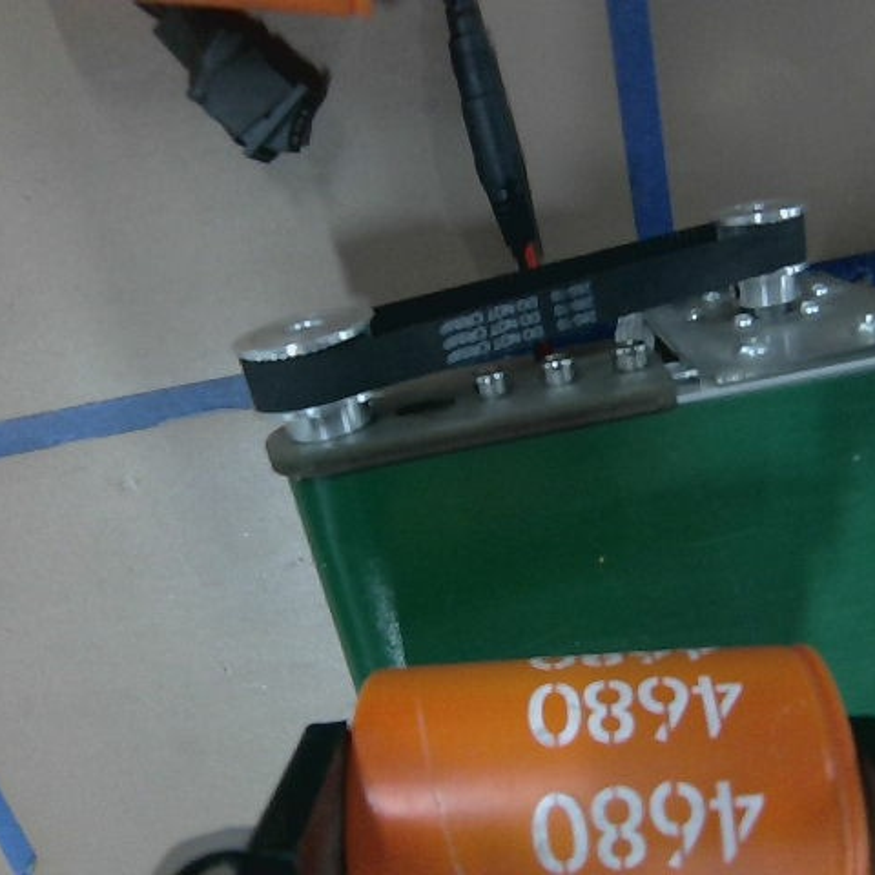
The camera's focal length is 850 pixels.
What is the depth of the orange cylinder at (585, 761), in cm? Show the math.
Actual size ≈ 7.8 cm
Edges: (350, 761), (855, 761)
Apparent size = 855 - 350 = 505 px
Distance = focal length * actual size / apparent size = 850 * 7.8 / 505 = 13.1 cm
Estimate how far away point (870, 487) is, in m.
0.177
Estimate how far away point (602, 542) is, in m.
0.176
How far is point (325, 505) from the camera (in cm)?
16.8
